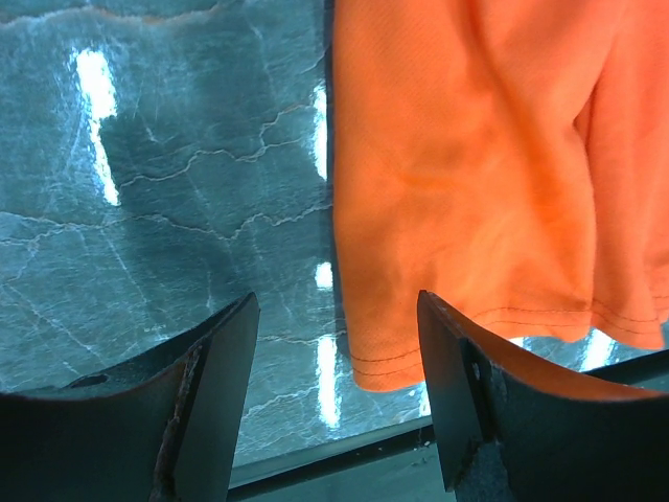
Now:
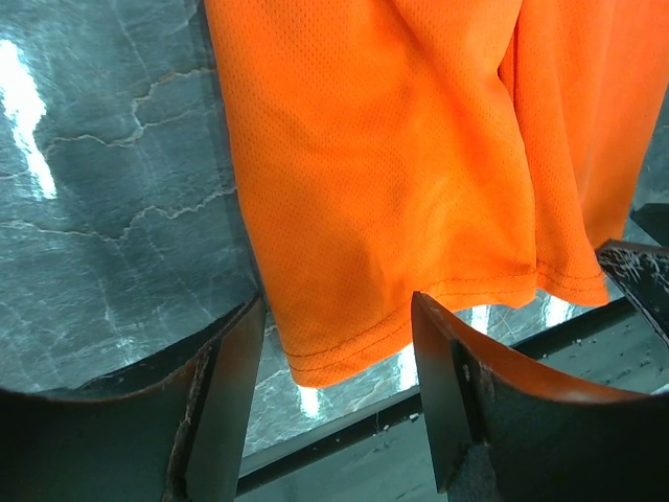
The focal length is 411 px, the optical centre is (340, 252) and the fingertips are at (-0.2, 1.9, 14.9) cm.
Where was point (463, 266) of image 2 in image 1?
[521, 296]
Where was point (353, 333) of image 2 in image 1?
[417, 346]
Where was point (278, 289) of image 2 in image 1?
[355, 297]
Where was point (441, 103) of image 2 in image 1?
[518, 147]
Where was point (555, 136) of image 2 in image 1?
[623, 184]
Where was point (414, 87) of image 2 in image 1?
[496, 131]
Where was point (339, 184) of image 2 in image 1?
[419, 210]
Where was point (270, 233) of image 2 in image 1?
[354, 247]
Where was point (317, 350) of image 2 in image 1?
[382, 357]
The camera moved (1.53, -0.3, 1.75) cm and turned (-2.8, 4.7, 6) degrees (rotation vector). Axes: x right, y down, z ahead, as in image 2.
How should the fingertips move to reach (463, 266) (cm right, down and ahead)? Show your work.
In image 1: (521, 296)
Lens distortion: small
With the camera's turn undone = (521, 296) rotated by (2.8, -4.7, -6) degrees = (484, 258)
Shift in x = 484 - 463 = 21 px
Pixels from centre = 484 - 340 = 144 px
Depth = (focal length · move right - pixels from centre · move ahead) / shift = (411 · 1.53 - 144 · 1.75) / 21 = (628.83 - 252) / 21 = 376.83 / 21 = 17.9 cm
Right of the camera = (x - centre x) · depth / focal length = (463 - 340) · 17.9 / 411 = 5.4 cm
Down from the camera = (y - centre y) · depth / focal length = (266 - 252) · 17.9 / 411 = 0.6 cm
From the fingertips = (right, down, depth) - fingertips = (5.4, 0.6, 17.9) - (-0.2, 1.9, 14.9) = (5.6, -1.3, 3.0) cm
Between the fingers? no
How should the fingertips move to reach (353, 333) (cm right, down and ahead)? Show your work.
In image 1: (417, 346)
Lens distortion: small
With the camera's turn undone = (417, 346) rotated by (2.8, -4.7, -6) degrees = (390, 317)
Shift in x = 390 - 353 = 37 px
Pixels from centre = 390 - 340 = 50 px
Depth = (focal length · move right - pixels from centre · move ahead) / shift = (411 · 1.53 - 50 · 1.75) / 37 = (628.83 - 87.5) / 37 = 541.33 / 37 = 14.6 cm
Right of the camera = (x - centre x) · depth / focal length = (353 - 340) · 14.6 / 411 = 0.5 cm
Down from the camera = (y - centre y) · depth / focal length = (333 - 252) · 14.6 / 411 = 2.9 cm
From the fingertips = (right, down, depth) - fingertips = (0.5, 2.9, 14.6) - (-0.2, 1.9, 14.9) = (0.7, 1.0, -0.3) cm
Between the fingers? yes
